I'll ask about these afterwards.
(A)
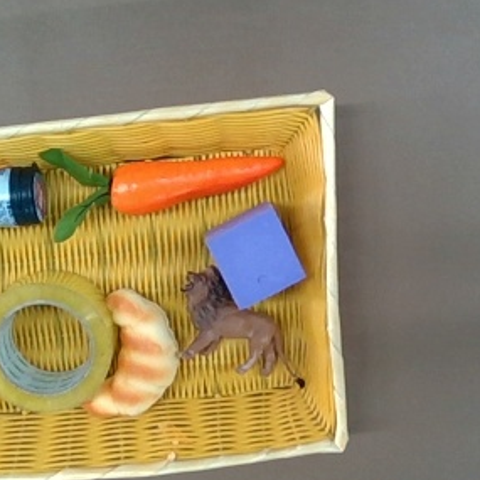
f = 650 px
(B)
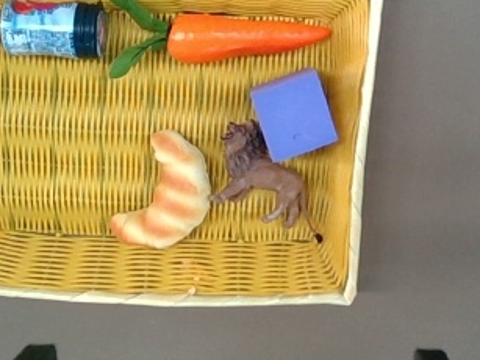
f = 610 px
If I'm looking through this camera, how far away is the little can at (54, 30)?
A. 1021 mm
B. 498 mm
B
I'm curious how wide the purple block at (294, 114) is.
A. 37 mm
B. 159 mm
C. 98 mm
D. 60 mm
D
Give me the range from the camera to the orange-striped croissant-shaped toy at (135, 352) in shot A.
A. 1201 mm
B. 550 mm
B
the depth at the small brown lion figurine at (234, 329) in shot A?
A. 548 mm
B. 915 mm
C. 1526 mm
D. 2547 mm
A
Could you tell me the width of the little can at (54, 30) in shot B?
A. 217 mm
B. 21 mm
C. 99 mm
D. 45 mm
D
